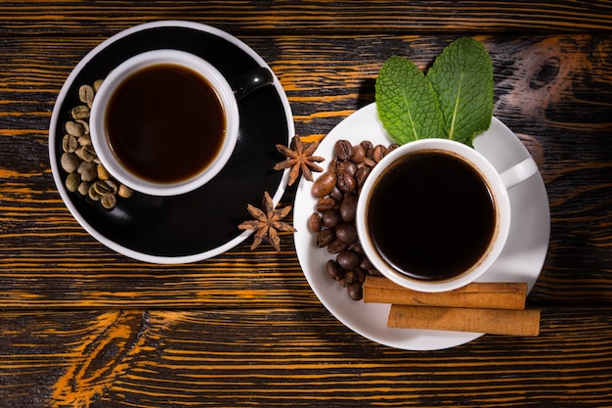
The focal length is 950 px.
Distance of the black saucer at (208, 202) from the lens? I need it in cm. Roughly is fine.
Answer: approx. 53 cm
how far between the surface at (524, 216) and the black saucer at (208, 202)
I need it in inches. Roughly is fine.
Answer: approx. 7 in
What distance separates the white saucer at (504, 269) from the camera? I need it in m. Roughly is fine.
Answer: approx. 0.53 m
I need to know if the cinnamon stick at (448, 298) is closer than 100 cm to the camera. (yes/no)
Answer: yes
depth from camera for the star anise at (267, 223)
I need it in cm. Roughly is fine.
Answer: approx. 53 cm
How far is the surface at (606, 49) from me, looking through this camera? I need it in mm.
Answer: approx. 569 mm
